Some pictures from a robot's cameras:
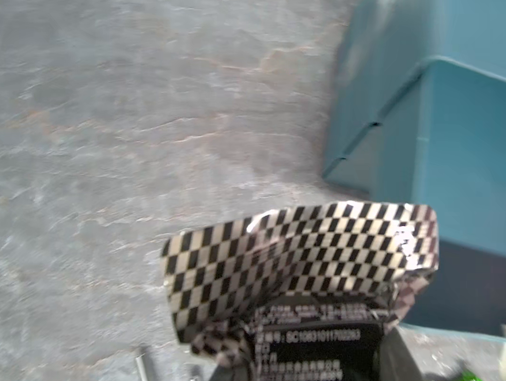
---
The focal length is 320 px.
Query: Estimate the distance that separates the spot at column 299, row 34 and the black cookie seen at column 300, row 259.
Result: It comes to 39.5 centimeters.
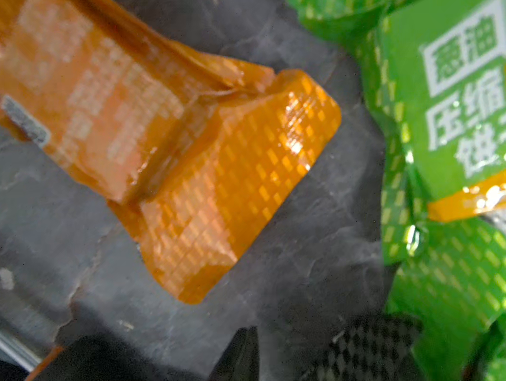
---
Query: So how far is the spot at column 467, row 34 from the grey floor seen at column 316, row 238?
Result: Approximately 6.0 centimeters.
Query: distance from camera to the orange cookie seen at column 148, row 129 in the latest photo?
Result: The depth is 7.6 centimeters.
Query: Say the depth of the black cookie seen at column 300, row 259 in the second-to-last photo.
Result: 9.5 centimeters, roughly.
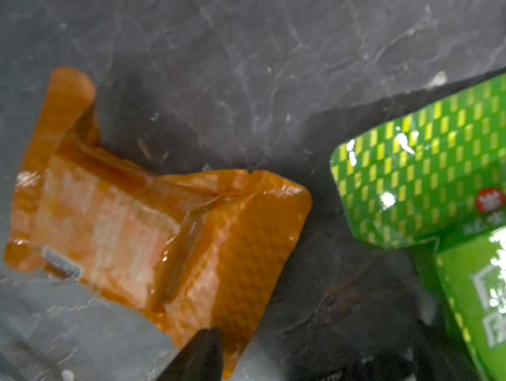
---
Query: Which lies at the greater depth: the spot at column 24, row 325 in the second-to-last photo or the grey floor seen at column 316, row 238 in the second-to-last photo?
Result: The more distant is the spot at column 24, row 325 in the second-to-last photo.
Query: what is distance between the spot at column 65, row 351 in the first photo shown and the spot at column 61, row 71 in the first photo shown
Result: Around 26.0 centimeters.
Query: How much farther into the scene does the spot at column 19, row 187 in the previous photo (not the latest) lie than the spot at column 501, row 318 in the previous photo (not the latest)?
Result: Around 5.0 centimeters deeper.
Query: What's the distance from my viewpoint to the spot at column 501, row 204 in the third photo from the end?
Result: That's 21.2 centimeters.
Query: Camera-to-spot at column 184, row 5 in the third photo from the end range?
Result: It's about 41.5 centimeters away.
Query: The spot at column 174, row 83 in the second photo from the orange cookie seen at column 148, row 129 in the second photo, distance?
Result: Close to 1.1 centimeters.
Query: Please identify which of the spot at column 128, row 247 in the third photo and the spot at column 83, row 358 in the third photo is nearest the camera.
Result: I'd say the spot at column 128, row 247 in the third photo.
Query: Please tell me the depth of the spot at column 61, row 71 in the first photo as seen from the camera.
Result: Looks like 38.1 centimeters.
